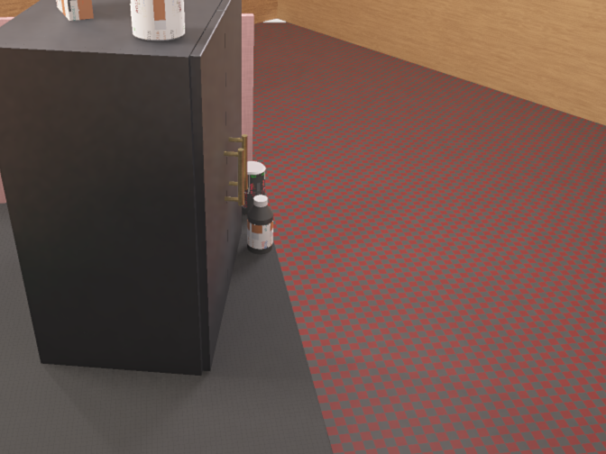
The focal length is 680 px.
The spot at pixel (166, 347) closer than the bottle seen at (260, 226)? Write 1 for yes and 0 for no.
1
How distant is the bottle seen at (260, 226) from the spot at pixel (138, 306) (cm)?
approximately 43.3cm
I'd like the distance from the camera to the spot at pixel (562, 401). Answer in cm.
approximately 219.8cm
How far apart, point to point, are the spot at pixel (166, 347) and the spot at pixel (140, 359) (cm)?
approximately 6.0cm
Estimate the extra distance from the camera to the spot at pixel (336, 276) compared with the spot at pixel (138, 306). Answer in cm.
approximately 158.9cm
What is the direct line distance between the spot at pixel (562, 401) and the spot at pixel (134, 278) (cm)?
approximately 163.3cm
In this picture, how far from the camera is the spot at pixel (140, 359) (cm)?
approximately 118.4cm
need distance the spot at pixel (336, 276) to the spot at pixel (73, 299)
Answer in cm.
approximately 167.5cm
